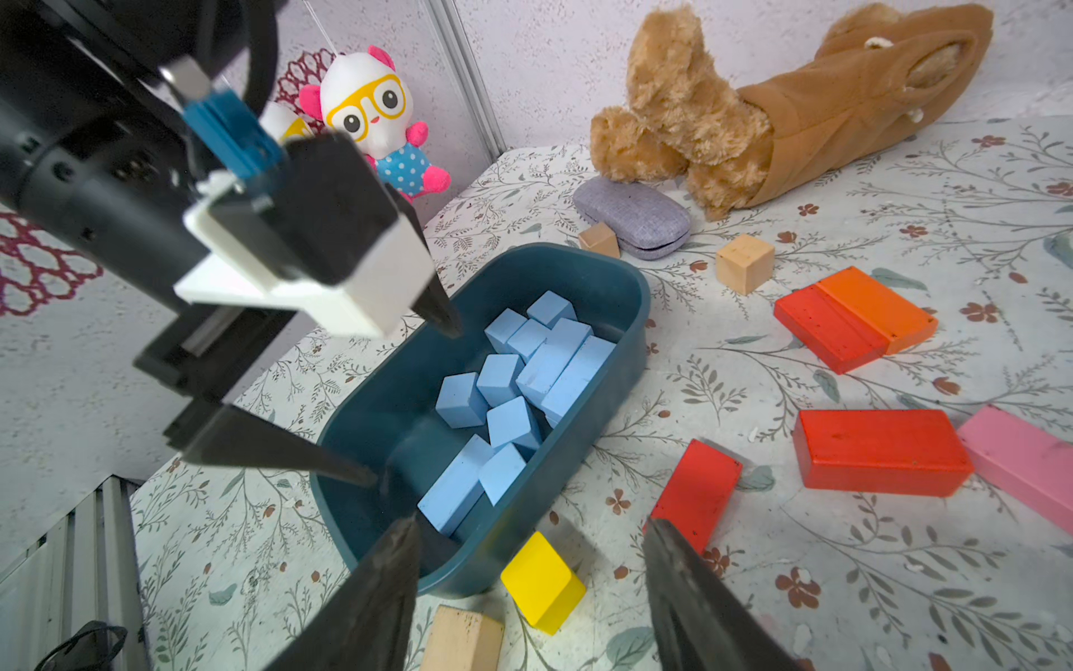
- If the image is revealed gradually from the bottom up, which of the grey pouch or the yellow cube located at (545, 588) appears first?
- The yellow cube
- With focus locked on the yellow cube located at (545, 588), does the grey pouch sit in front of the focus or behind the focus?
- Behind the focus
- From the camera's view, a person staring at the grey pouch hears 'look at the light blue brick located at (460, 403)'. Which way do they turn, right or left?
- Left
